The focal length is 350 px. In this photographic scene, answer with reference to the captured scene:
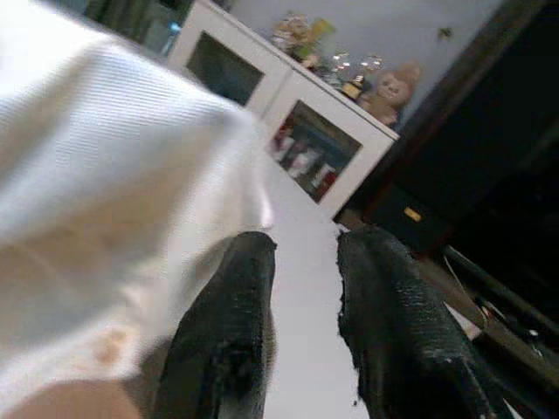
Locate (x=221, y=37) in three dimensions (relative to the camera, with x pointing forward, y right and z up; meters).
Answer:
(1.101, -0.181, 0.525)

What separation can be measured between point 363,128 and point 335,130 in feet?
0.279

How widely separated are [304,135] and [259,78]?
0.226 meters

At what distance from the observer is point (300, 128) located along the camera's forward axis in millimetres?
1138

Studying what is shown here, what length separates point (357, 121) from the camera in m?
1.062

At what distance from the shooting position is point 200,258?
10.1 cm

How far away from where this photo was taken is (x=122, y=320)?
0.387 feet

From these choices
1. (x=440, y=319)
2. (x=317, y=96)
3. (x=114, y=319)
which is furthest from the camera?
(x=317, y=96)

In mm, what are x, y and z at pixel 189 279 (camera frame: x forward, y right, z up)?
(104, -26, -22)

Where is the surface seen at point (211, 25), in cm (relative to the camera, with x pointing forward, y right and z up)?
(109.7, -21.1, 56.1)

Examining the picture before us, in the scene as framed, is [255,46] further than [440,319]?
Yes

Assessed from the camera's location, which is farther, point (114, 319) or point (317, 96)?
point (317, 96)

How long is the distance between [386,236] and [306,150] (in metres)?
1.084

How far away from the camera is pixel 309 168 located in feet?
3.848

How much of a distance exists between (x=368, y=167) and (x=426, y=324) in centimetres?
105.8

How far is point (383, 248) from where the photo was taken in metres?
0.080

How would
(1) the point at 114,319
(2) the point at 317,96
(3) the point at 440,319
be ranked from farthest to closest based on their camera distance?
(2) the point at 317,96 → (1) the point at 114,319 → (3) the point at 440,319

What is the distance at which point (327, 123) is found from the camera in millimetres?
1092

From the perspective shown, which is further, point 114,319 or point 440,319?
point 114,319

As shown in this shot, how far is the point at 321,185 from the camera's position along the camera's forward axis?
1167mm

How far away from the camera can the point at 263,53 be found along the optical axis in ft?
3.554

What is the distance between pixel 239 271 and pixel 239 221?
0.030m
